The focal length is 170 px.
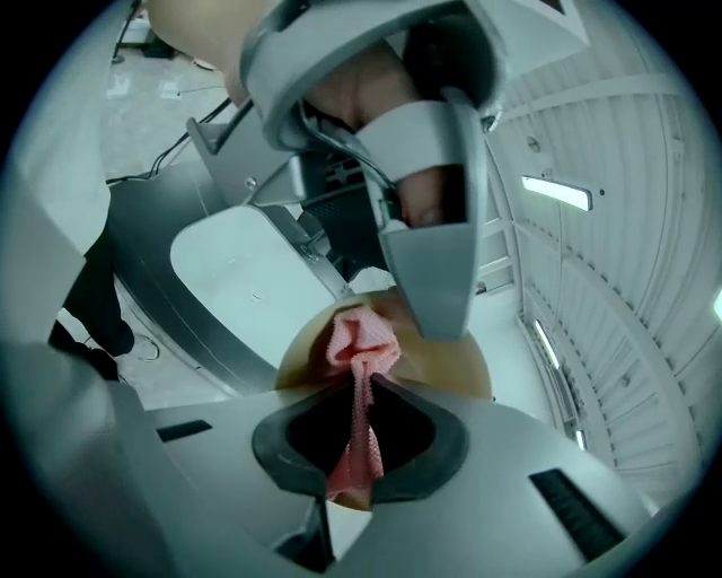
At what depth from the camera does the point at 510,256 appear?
311.8cm

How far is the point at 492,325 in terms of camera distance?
14.237ft

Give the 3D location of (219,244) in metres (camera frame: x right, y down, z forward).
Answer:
(-0.349, -0.109, 0.328)

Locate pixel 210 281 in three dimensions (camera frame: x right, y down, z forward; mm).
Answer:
(-338, -18, 296)

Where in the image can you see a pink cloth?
[362, 348]

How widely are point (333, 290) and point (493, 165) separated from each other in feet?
12.088

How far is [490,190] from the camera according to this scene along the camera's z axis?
2.526 meters

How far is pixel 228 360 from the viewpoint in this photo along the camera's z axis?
0.272 m

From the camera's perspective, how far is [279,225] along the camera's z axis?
1.591ft

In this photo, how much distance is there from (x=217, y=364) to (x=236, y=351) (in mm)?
46

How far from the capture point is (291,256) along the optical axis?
1.635ft

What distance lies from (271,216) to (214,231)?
186mm

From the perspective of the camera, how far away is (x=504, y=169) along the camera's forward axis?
81.24 inches

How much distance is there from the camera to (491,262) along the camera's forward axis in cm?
340.8
